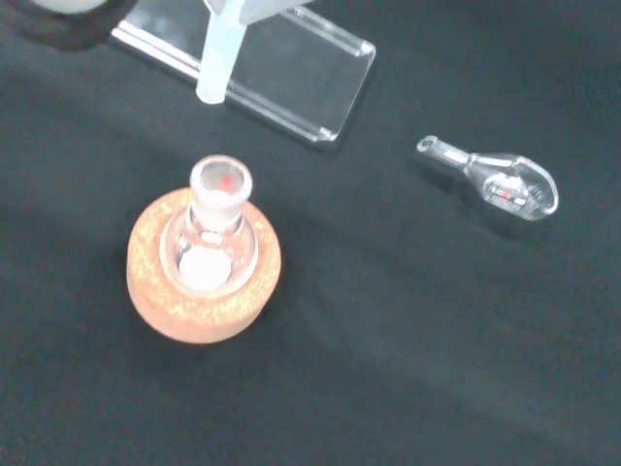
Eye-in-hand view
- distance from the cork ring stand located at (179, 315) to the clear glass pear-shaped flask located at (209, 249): 3.6 cm
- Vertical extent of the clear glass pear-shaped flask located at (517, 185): 2.2 cm
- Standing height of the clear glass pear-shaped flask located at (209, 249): 8.7 cm
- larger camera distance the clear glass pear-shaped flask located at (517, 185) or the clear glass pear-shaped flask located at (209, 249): The clear glass pear-shaped flask located at (517, 185)
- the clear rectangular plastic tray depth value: 42.1 cm
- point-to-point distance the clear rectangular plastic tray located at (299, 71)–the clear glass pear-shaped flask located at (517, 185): 17.4 cm
